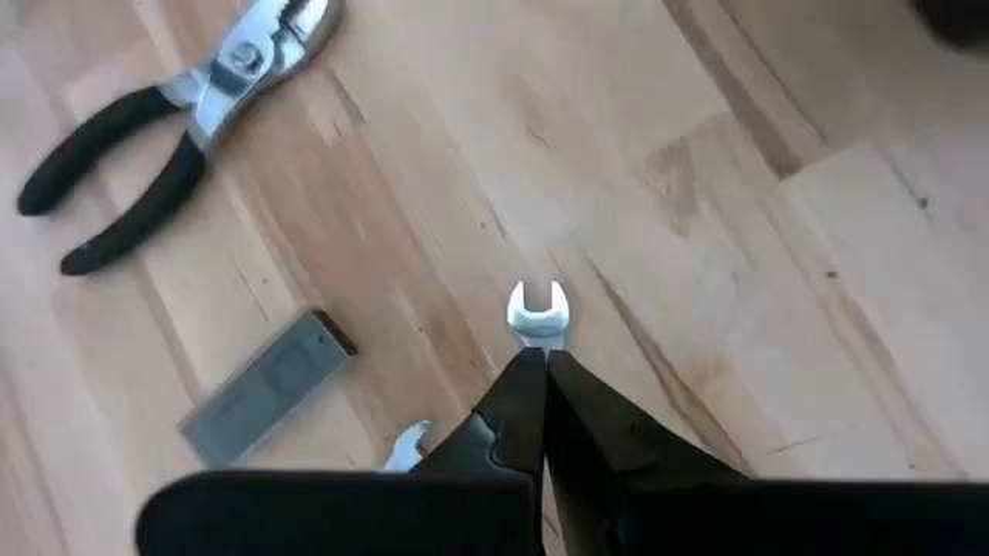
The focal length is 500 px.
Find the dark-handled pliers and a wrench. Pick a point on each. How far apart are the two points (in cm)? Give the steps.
Dark-handled pliers: at (280, 33), depth ≈ 19.1 cm
Wrench: at (541, 329), depth ≈ 17.9 cm
Difference in the image plane ≈ 15.1 cm
Depth difference = 19.1 − 17.9 = 1.2 cm
Distance = √(difference in the image plane² + depth difference²) = √(15.1² + 1.2²) = 15.1 cm
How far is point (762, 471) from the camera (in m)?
0.170
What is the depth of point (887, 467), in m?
0.166
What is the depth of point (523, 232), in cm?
18.3
